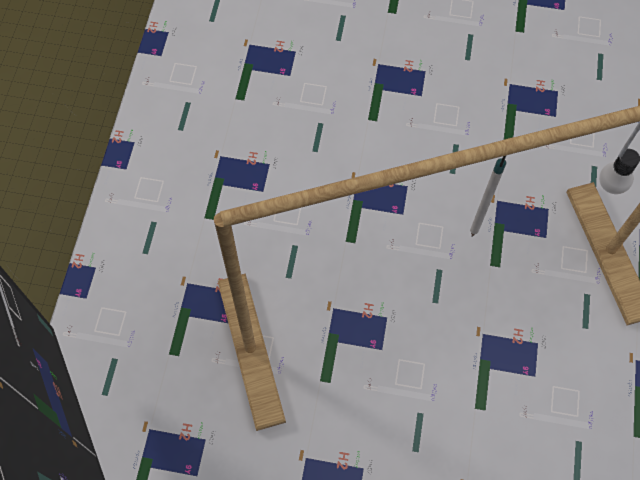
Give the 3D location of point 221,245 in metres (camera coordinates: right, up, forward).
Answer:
(-0.071, -0.004, 0.631)

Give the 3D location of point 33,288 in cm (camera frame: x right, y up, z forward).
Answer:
(-51.8, -8.8, 157.6)

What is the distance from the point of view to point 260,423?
0.84m

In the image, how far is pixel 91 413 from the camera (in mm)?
855

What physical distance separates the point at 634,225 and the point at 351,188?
37.5 centimetres

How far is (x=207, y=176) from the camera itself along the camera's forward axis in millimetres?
964

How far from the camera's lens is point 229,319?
88.3cm

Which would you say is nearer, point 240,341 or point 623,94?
point 240,341

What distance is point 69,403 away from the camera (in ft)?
2.40

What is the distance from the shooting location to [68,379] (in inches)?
30.57

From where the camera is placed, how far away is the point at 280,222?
0.94 m

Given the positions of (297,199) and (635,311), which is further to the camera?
(635,311)

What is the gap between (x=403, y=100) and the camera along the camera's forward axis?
100.7 centimetres

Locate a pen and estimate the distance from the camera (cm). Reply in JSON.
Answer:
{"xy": [487, 196], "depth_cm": 69.7}

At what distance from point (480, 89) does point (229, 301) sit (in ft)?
1.27

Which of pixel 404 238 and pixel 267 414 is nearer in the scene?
pixel 267 414

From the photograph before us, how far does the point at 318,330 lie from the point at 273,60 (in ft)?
1.11

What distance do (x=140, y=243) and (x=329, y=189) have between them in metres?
0.38
